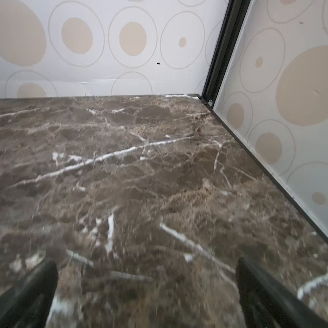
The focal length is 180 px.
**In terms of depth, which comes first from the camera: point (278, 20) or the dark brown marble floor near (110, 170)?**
dark brown marble floor near (110, 170)

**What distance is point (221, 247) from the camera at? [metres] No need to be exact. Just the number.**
0.20

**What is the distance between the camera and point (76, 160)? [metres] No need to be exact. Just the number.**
0.25

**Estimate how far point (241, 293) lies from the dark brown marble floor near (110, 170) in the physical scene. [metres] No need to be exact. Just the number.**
0.19

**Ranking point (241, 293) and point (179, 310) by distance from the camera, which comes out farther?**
point (179, 310)

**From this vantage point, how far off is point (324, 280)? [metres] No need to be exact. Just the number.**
0.20

